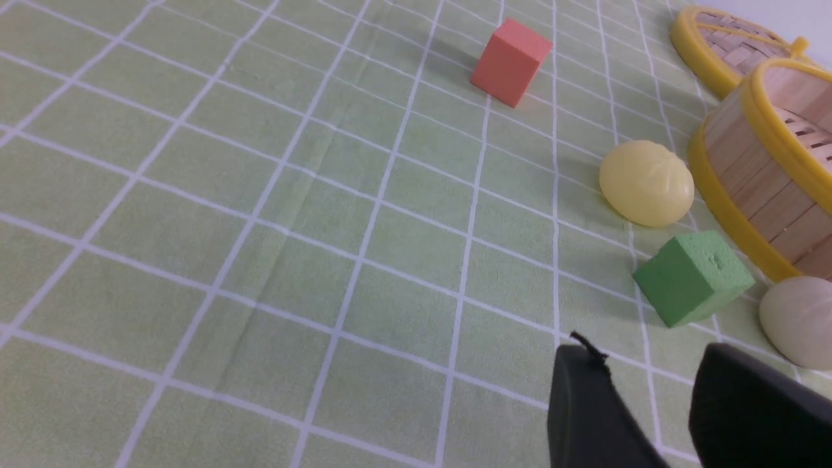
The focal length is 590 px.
Q: Next: the green cube or the yellow bun seen at <646, 183>, which is closer to the camera?
A. the green cube B. the yellow bun
A: A
Q: Please work out how wide the green cube is.
A. 4.8 centimetres B. 7.6 centimetres
A: A
Q: Does the yellow bun seen at <646, 183> measure less than 3 centimetres from side to side?
A. No B. Yes
A: A
